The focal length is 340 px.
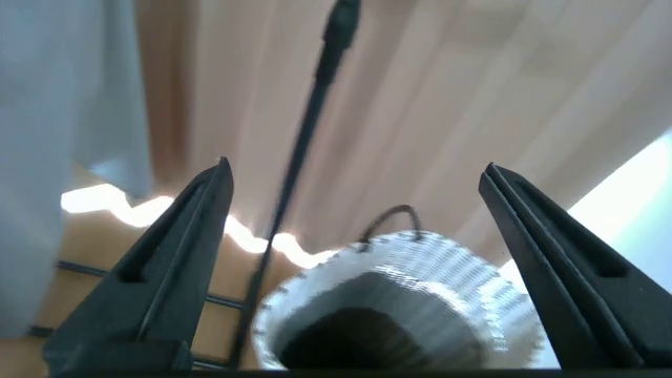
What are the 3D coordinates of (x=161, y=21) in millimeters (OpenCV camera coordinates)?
(-343, -335, 676)

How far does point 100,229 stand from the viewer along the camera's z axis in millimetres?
844

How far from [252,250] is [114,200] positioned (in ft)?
1.265

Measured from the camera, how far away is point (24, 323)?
65.3cm

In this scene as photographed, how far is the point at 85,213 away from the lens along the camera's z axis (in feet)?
2.805

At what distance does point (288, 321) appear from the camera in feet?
1.723

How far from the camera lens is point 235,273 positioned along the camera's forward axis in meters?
0.891

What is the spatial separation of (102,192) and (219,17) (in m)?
0.567

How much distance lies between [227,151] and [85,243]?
0.401 m

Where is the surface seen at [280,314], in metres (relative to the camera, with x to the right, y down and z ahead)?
(-0.075, 0.180, 0.489)

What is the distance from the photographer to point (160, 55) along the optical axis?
724 mm

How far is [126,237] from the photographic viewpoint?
851 mm

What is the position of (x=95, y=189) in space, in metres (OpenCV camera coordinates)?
(-0.627, 0.001, 0.892)

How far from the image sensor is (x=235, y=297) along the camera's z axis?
0.851 meters

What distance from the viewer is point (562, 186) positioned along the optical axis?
776mm
